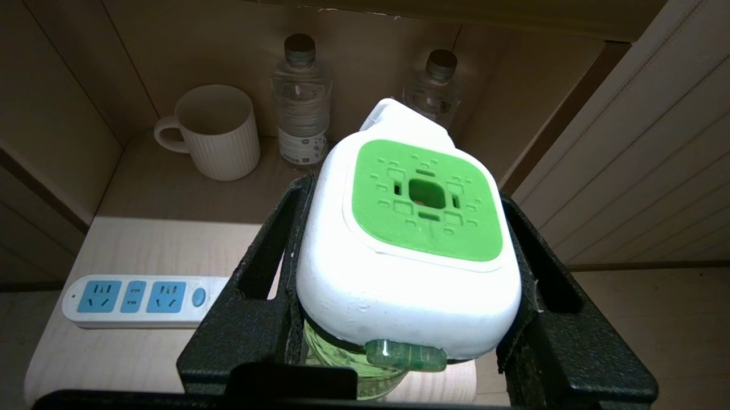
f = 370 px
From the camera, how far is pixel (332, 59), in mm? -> approximately 432 millimetres
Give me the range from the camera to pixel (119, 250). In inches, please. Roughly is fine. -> approximately 17 inches
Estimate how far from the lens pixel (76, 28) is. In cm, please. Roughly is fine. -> approximately 39 centimetres
